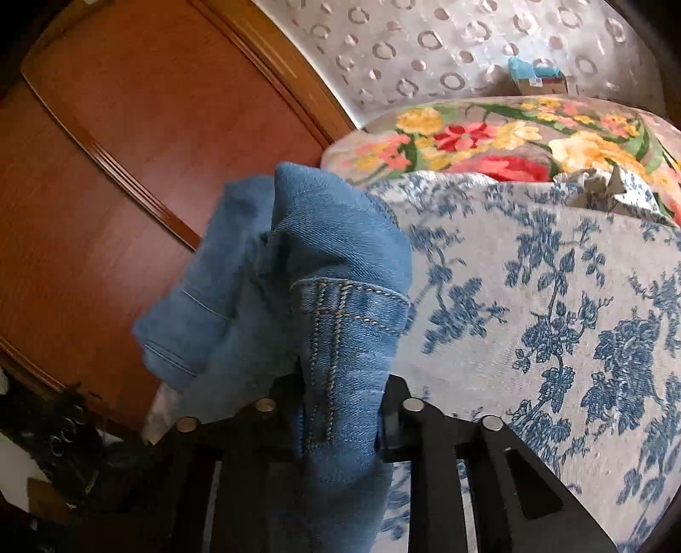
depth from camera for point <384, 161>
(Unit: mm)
759 millimetres.
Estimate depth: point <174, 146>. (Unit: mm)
583 millimetres.
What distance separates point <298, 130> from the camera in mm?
877 millimetres.
